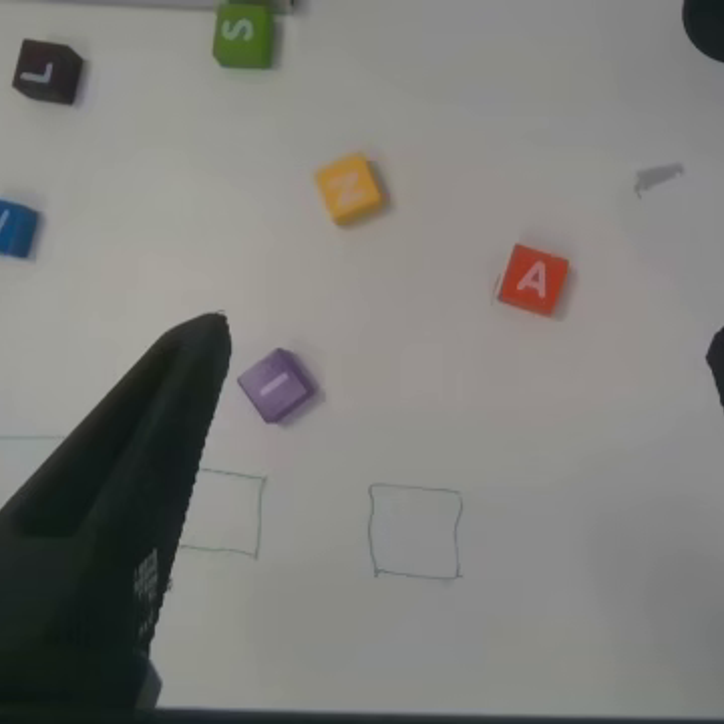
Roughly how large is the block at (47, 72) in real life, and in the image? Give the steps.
Real span ≈ 3.1 cm
Opposite edges: (43, 99), (53, 45)
Apparent span = √((53 − 43)² + (99 − 45)²) = 55 px
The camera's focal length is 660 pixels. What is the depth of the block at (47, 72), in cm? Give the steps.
Distance from the camera = focal length × real span / apparent span = 660 × 3.1 / 55 = 37.2 cm
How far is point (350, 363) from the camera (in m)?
0.364
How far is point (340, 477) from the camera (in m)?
0.359
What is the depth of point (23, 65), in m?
0.375
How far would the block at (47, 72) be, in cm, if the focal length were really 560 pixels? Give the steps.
Distance from the camera = focal length × real span / apparent span = 560 × 3.1 / 55 = 31.6 cm
